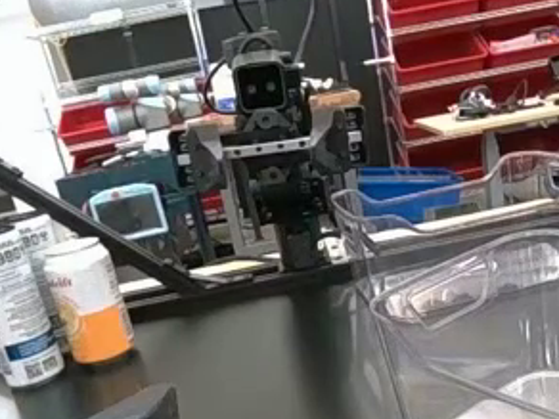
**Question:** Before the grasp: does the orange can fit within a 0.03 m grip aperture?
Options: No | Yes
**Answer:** No

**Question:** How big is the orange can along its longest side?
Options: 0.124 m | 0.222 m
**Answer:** 0.124 m

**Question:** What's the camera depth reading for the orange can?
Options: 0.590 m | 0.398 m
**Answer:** 0.590 m

